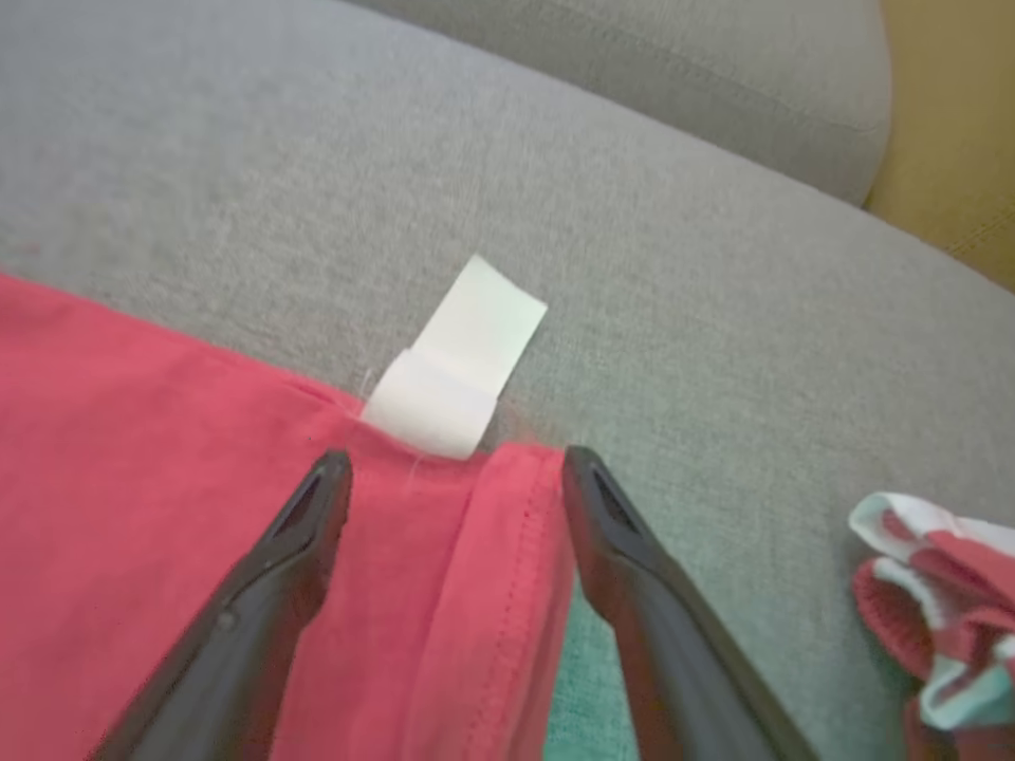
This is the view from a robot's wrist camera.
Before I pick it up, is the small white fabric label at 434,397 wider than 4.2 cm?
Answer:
No.
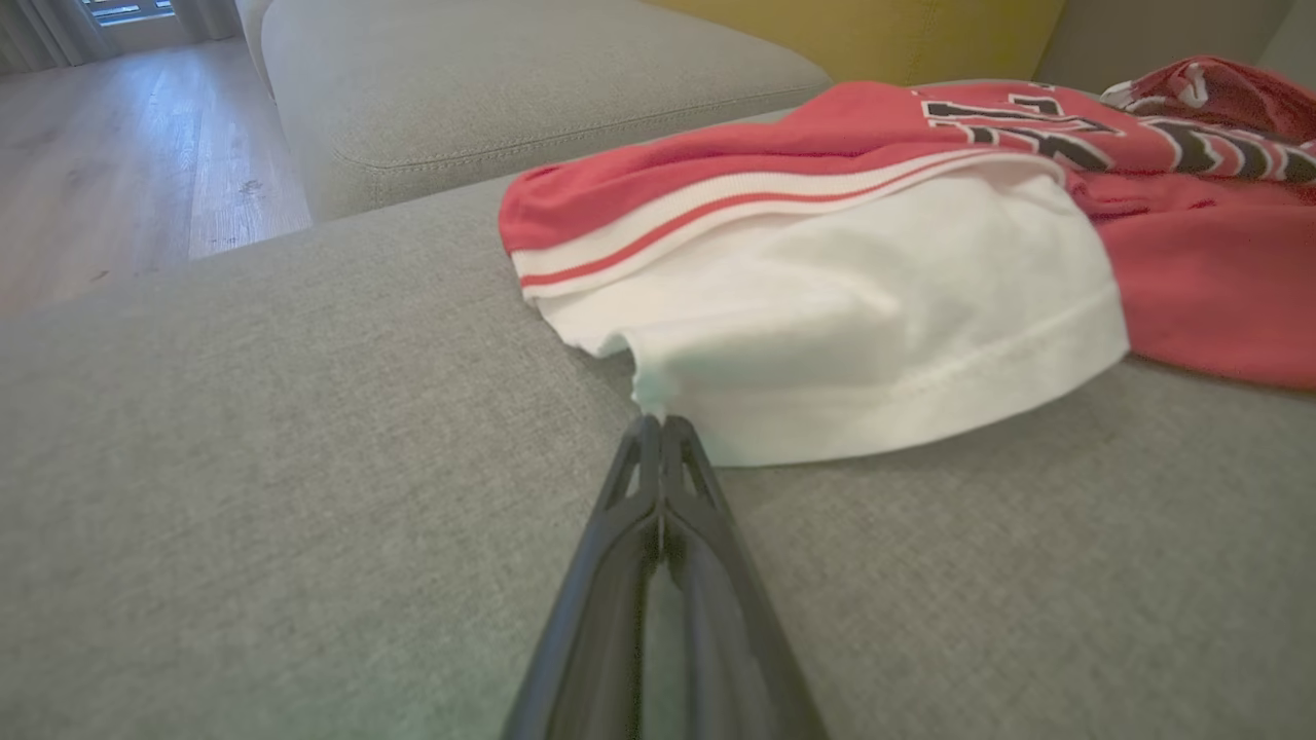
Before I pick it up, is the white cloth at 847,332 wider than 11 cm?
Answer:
No.
